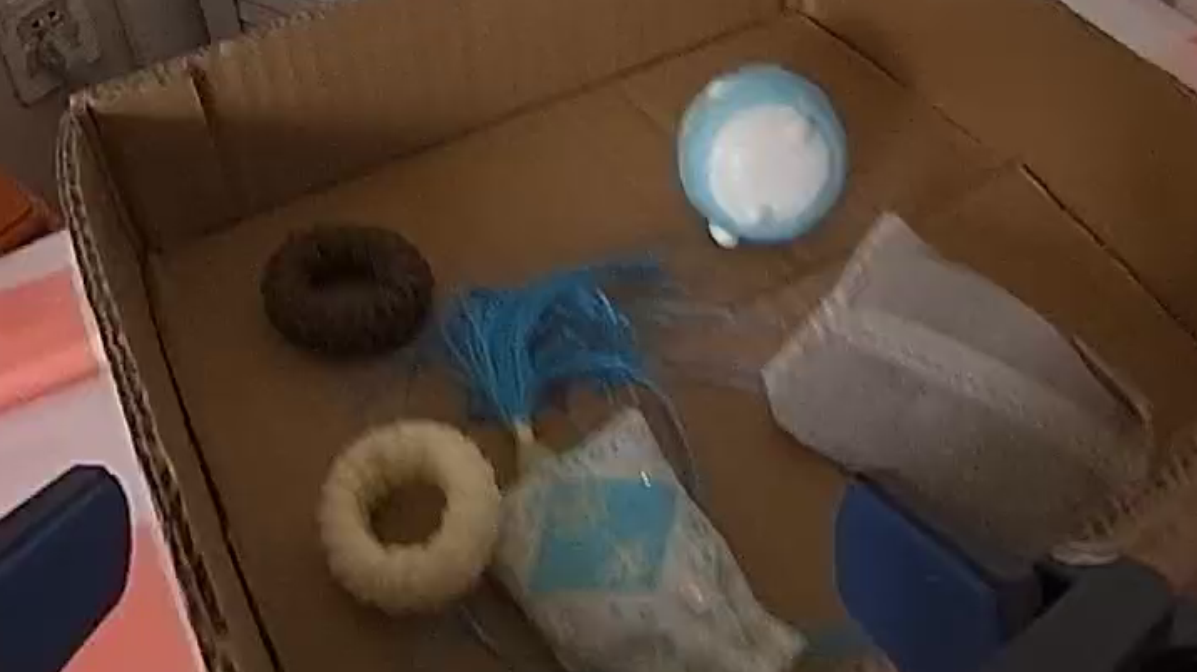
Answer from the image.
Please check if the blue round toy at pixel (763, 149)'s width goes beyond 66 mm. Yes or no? no
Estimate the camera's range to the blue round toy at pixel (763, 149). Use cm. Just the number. 31.6
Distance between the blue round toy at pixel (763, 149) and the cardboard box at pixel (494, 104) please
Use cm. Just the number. 11.0
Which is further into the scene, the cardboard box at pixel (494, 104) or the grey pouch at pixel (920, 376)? cardboard box
